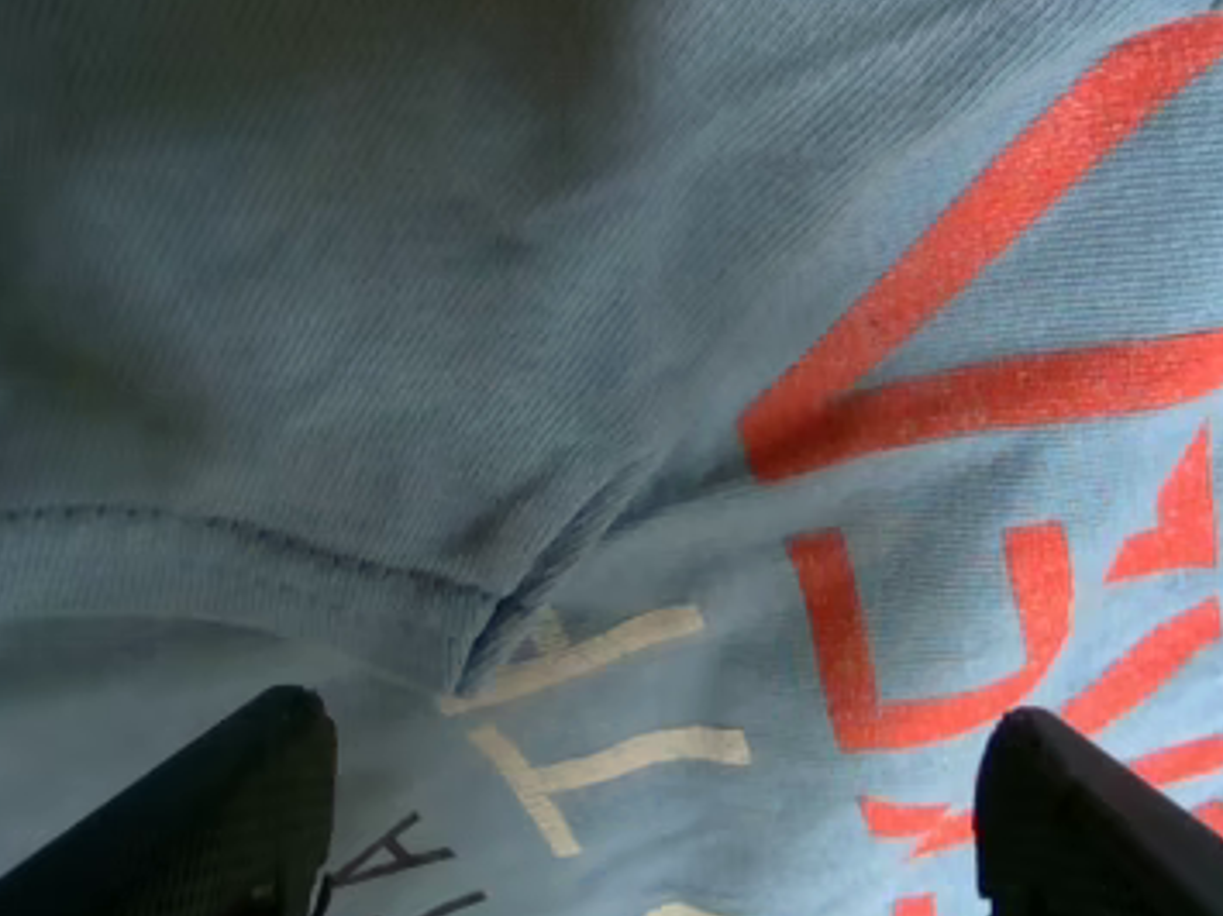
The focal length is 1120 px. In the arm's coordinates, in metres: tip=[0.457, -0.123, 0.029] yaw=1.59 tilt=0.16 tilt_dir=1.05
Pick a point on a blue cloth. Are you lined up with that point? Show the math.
Blue cloth: pixel (656, 242)
Where the gripper would land: (617, 507)
Offset right in the image ≈ 0.005 m
Offset up in the image ≈ 0.032 m
Image right, in the arm's axes = (cos(yaw), sin(yaw)) = (cos(1.59), sin(1.59)) = (-0.019, 1.000)
Image up, in the arm's axes = (-sin(yaw), cos(yaw)) = (-1.000, -0.019)
Move = offset right · image right + offset up · image up = 0.005 · (-0.019, 1.000) + 0.032 · (-1.000, -0.019) = (-0.032, 0.004) m
New position = tip + move = (0.457, -0.123) + (-0.032, 0.004) = (0.425, -0.119) m
Distance to move = √((-0.032)² + 0.004²) = 0.032 m
Lined up (within 0.02 m)? 0.032 ≥ 0.02, so no
